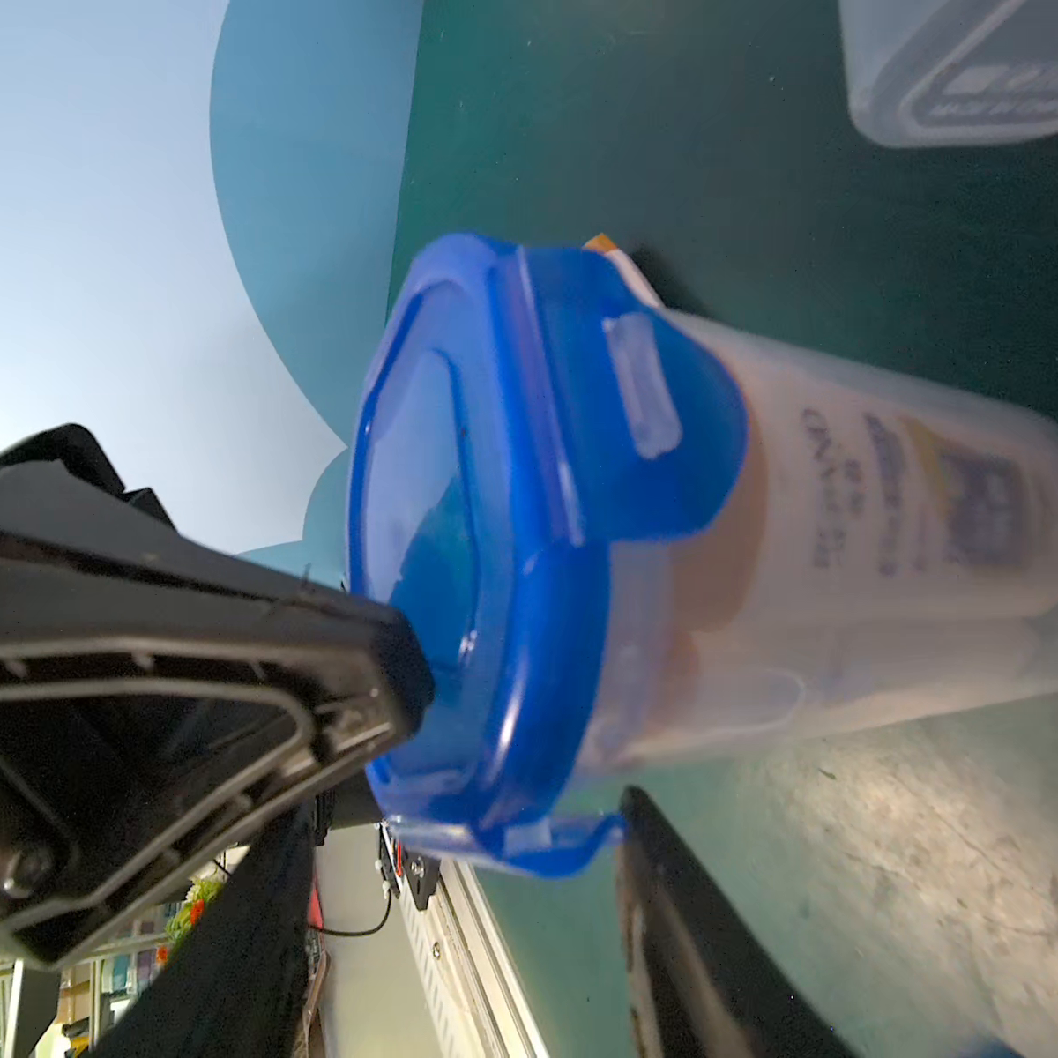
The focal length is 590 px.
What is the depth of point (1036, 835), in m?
0.13
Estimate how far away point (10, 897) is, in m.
0.09
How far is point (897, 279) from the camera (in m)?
0.17
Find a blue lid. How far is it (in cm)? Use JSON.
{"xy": [551, 431], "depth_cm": 6.5}
